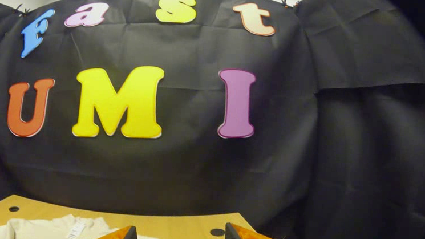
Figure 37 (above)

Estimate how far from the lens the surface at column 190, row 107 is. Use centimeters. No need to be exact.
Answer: 67
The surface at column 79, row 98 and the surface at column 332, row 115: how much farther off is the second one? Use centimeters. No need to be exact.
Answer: 13
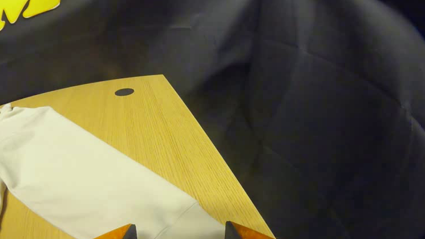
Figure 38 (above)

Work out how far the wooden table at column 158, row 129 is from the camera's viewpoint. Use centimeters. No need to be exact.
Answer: 30
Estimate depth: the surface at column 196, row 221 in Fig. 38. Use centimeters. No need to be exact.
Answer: 16
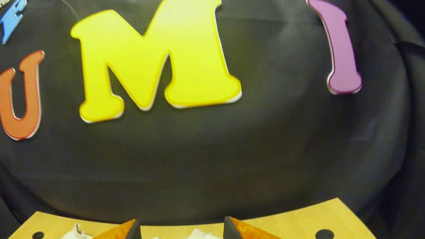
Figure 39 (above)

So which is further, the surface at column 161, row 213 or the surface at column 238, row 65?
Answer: surface at column 161, row 213
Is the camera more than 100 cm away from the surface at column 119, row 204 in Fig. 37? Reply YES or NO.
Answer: NO
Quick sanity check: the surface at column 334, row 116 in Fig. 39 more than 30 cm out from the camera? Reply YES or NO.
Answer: YES
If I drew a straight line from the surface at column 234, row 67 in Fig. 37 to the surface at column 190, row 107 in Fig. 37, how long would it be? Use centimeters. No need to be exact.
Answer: 27
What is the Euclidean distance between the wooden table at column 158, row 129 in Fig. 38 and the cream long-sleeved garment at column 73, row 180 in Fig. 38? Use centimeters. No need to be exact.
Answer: 17
